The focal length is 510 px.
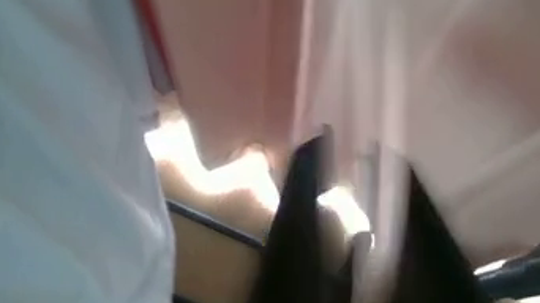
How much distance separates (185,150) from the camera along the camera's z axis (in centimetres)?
105.3

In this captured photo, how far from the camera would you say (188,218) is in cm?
101.6

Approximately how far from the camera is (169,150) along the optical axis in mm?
1054

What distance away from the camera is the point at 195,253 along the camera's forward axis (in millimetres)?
1002

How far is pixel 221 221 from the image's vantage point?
102.1 centimetres

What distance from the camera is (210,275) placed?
99.5 cm

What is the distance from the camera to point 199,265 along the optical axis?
0.997 meters

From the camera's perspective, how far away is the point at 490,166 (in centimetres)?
59.0

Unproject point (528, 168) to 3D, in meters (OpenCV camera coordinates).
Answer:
(0.289, 0.019, 0.556)

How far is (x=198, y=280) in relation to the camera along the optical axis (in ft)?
3.248
